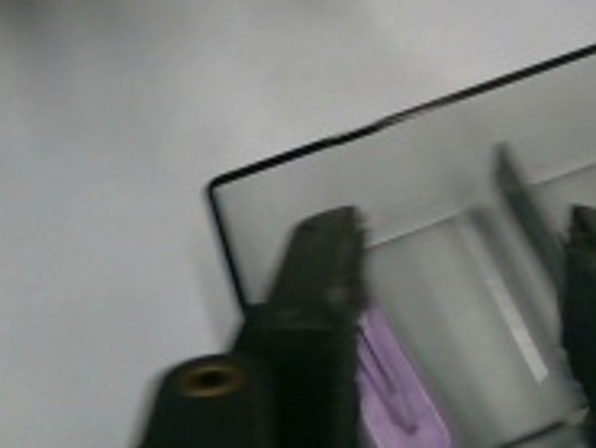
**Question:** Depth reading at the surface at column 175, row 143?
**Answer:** 199 millimeters

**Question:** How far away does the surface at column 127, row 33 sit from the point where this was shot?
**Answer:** 224 millimeters

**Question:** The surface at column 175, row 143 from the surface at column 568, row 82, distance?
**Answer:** 108 millimeters

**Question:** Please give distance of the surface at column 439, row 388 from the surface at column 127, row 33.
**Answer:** 146 millimeters

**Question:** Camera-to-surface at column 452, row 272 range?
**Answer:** 162 millimeters

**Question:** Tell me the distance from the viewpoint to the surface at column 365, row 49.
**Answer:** 203 millimeters

